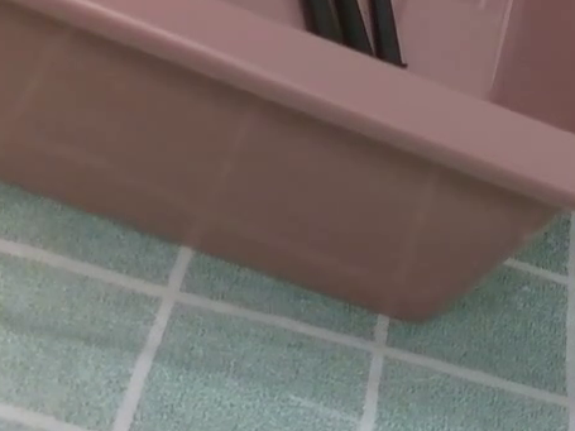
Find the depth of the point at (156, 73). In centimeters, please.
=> Close to 20.0cm.
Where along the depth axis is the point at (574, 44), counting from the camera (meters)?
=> I'd say 0.282m.
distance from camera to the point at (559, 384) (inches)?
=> It's about 10.4in away.
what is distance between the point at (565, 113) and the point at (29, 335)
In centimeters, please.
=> My estimate is 12.7cm.
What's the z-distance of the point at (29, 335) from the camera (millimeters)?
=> That's 240mm.
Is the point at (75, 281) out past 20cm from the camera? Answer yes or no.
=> yes
